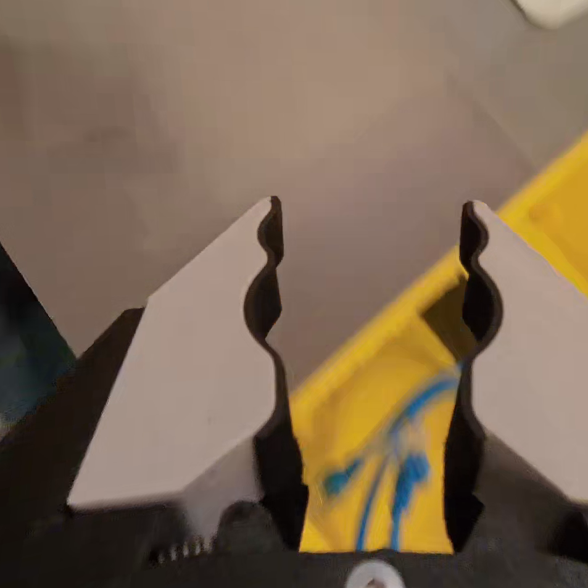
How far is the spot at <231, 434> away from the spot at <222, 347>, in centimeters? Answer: 2 cm
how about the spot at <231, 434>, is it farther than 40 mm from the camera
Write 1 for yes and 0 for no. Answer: 1
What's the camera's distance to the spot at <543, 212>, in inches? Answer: 14 in
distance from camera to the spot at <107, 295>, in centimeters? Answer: 30 cm
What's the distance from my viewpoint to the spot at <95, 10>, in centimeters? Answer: 34 cm
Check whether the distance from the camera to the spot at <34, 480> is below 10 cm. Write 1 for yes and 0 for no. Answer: 1
